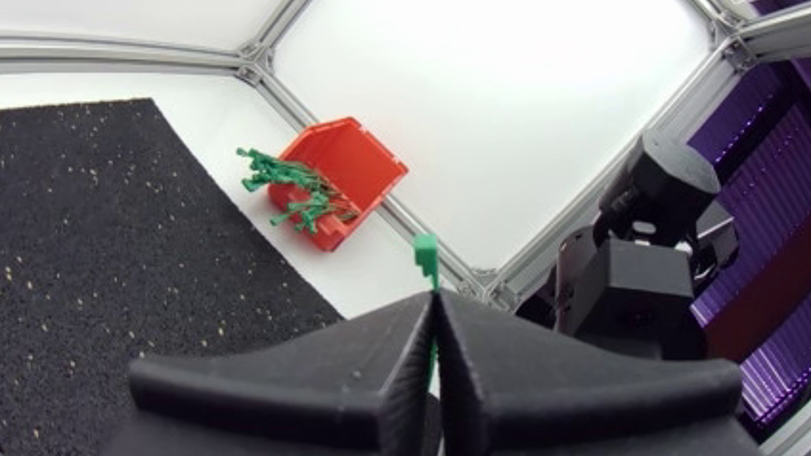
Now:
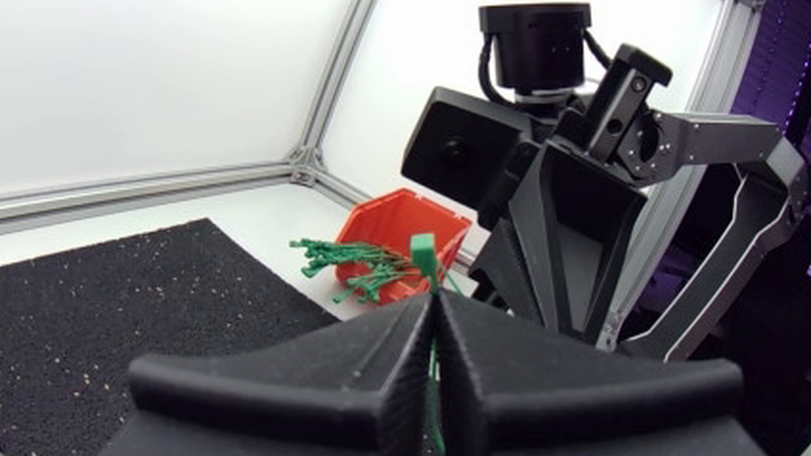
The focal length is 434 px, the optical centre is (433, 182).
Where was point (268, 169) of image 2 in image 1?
[218, 58]
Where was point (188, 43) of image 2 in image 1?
out of view
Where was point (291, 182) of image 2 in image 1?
[236, 77]
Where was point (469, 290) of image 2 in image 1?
[385, 233]
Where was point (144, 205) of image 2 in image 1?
[88, 70]
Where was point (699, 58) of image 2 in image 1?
[671, 88]
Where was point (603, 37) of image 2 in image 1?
[588, 38]
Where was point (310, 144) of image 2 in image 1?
[266, 43]
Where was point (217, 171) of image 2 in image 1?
[168, 49]
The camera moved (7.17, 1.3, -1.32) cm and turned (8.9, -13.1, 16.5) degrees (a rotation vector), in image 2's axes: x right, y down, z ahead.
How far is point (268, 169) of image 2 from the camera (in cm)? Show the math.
Match in image 1: (218, 58)
Lens distortion: too large to triangulate
Depth ≈ 85.5 cm
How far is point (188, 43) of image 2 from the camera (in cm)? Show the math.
Match in image 1: out of view, so can't triangulate
Depth ≈ 57.3 cm
